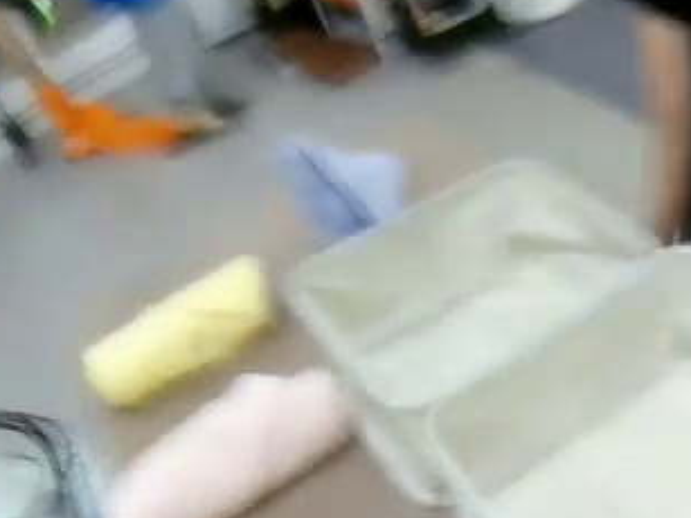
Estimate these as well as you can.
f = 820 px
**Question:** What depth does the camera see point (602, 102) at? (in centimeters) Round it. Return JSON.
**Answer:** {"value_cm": 267}

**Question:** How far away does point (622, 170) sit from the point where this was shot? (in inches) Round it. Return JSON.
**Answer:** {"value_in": 93}

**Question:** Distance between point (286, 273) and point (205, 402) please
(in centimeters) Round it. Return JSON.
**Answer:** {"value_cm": 21}

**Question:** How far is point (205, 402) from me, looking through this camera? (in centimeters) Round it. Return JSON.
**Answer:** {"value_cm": 89}

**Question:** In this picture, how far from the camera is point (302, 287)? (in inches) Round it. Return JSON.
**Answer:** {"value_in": 30}

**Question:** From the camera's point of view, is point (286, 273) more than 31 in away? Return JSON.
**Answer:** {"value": true}

